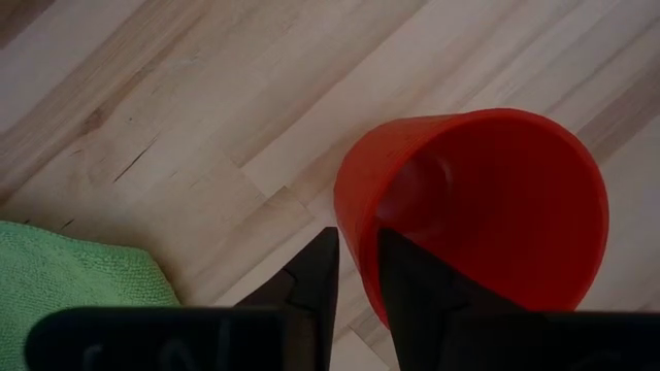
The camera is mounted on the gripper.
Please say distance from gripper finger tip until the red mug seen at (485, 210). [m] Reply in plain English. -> Distance is 0.076 m.
